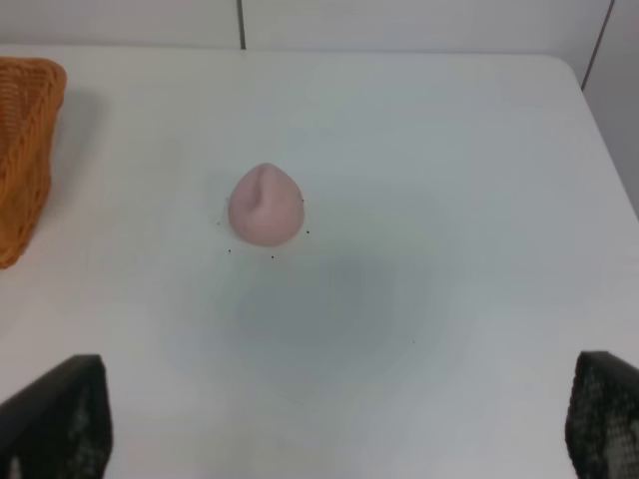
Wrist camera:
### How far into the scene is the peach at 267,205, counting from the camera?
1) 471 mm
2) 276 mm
1)

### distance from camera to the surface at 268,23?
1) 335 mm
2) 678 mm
2)

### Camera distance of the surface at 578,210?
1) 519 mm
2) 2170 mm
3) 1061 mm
1)

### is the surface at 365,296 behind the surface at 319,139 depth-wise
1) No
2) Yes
1)

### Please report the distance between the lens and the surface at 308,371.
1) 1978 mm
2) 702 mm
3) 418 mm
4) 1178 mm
3)

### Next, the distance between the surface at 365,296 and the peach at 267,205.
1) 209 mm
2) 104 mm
2)

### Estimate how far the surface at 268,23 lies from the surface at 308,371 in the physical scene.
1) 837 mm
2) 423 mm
2)

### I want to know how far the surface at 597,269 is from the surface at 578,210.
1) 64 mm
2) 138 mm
1)

